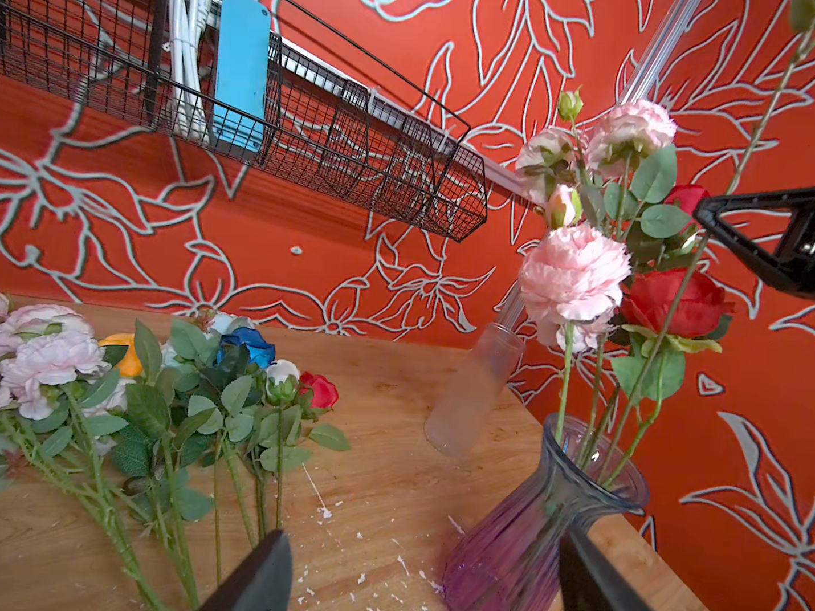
Estimate the camera's range to the purple vase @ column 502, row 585. In centimeters, please. Just the number.

36.1

Is the purple vase rightward of where the gripper currently is? Answer yes or no.

Yes.

Up or down relative to the camera picture to get the arm pointing at the purple vase?

down

